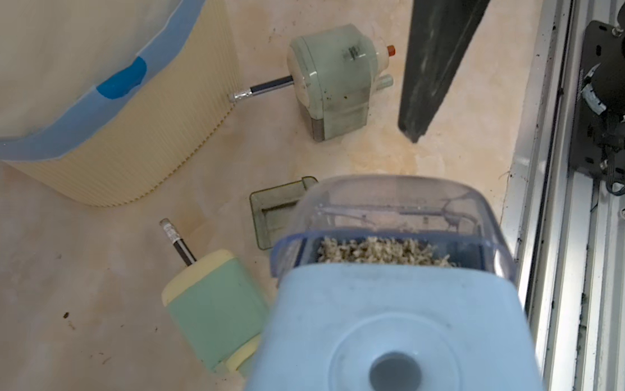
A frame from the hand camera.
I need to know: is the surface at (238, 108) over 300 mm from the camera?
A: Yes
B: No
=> A
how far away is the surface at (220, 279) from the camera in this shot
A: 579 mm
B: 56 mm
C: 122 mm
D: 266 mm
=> D
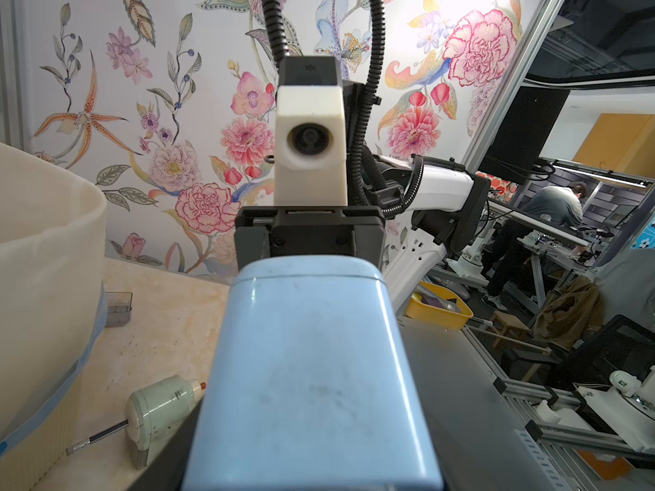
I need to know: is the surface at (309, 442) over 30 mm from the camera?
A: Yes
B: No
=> A
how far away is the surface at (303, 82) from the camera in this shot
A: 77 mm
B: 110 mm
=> B
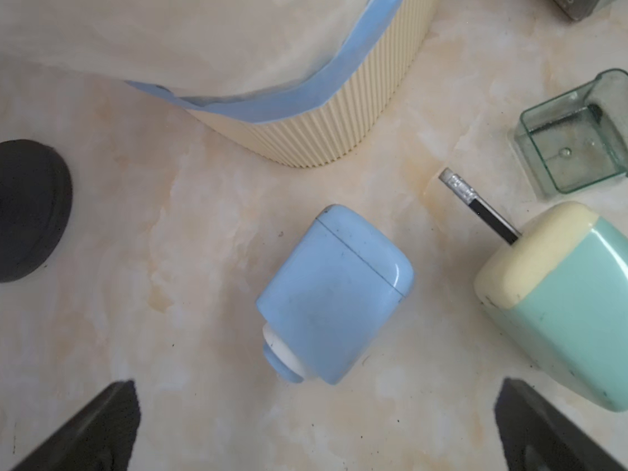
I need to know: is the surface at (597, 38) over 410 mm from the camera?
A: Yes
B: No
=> B
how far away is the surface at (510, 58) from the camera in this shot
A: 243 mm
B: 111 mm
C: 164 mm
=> A
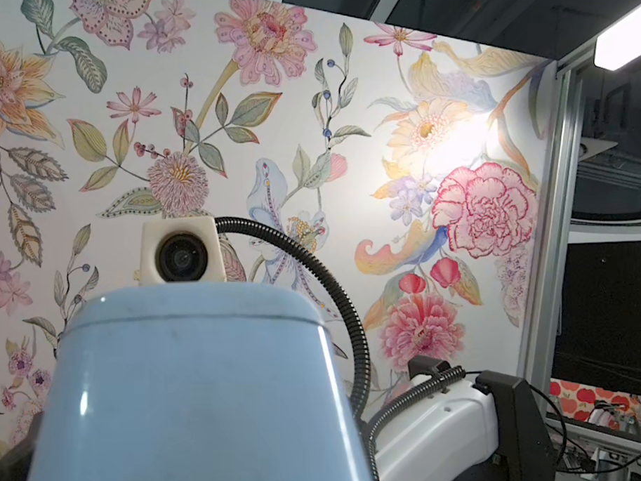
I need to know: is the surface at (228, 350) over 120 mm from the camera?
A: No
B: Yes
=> A
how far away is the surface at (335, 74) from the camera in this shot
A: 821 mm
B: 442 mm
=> A
